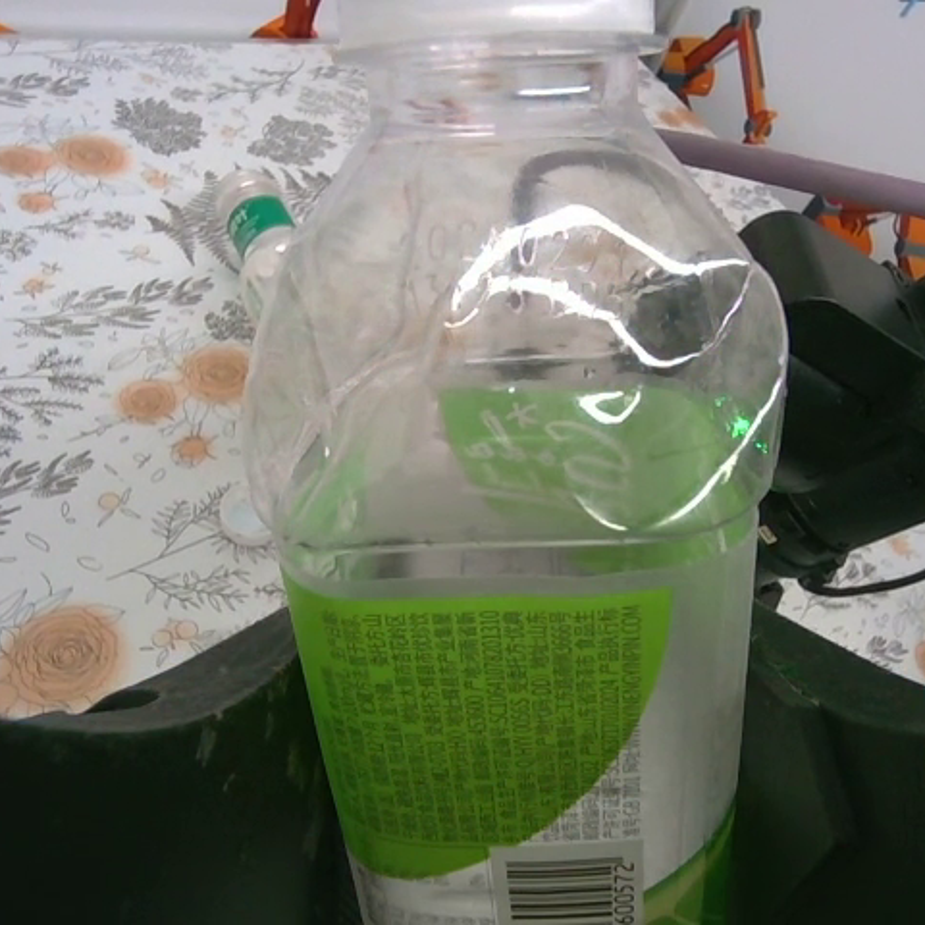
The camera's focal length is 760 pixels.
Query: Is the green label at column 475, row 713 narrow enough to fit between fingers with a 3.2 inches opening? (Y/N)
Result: Y
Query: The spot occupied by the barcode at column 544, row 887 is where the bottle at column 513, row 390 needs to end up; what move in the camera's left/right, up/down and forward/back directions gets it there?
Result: right by 0.1 inches, down by 2.1 inches, forward by 0.5 inches
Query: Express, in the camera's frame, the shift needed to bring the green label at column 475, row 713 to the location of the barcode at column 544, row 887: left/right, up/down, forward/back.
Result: right by 0.3 inches, down by 0.8 inches, forward by 0.3 inches
